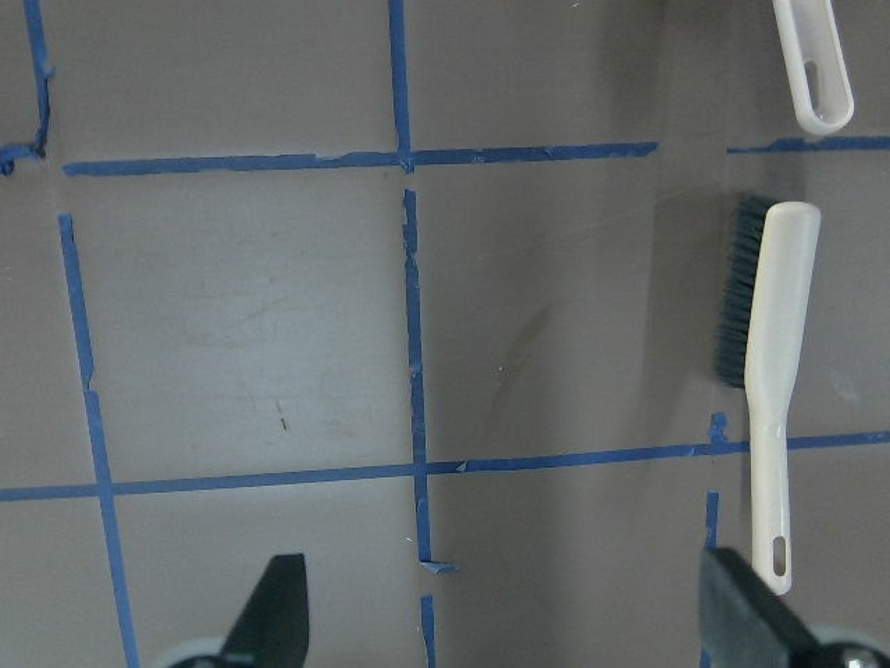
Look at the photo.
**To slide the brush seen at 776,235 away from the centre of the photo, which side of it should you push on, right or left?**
left

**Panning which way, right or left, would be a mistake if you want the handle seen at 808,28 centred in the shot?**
left

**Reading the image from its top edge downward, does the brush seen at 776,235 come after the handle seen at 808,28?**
yes

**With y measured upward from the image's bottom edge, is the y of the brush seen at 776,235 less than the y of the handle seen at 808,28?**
yes

